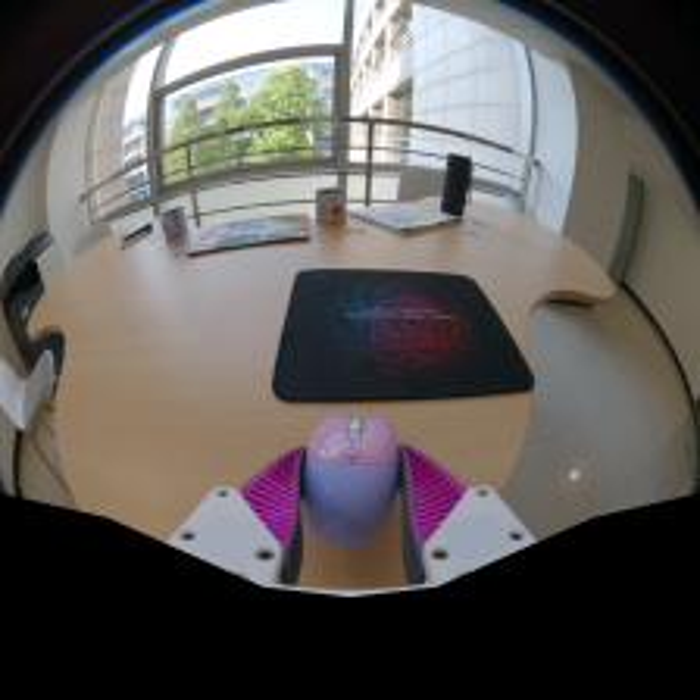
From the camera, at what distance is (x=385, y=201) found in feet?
5.836

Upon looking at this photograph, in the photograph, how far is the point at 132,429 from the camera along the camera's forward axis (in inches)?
8.16

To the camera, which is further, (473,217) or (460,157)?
(473,217)

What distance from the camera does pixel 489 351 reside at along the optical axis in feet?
0.993

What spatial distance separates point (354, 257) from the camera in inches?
18.63

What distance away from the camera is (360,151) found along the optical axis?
152.8 cm

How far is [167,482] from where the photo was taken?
17.6cm

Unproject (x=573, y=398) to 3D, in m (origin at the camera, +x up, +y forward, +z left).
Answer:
(-0.291, 1.179, -1.315)

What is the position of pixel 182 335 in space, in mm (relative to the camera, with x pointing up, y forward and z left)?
(18, 314, 223)

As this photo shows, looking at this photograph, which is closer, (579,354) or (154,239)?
(154,239)

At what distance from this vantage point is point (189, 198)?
5.264ft

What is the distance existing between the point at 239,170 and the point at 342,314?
1898 millimetres

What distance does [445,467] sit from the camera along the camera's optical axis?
205 mm

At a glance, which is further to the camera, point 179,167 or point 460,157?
point 179,167

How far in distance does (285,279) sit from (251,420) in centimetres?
25.1

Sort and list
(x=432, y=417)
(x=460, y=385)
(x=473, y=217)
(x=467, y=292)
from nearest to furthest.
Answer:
(x=432, y=417) → (x=460, y=385) → (x=467, y=292) → (x=473, y=217)

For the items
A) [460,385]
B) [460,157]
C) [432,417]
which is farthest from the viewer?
[460,157]

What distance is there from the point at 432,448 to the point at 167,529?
24.2 centimetres

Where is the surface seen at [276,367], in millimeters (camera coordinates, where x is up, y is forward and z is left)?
(-19, 278, 77)

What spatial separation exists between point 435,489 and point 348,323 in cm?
25.2

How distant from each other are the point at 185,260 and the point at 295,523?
581mm

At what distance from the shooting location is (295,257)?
47.1 centimetres

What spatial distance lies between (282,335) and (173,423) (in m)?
0.160
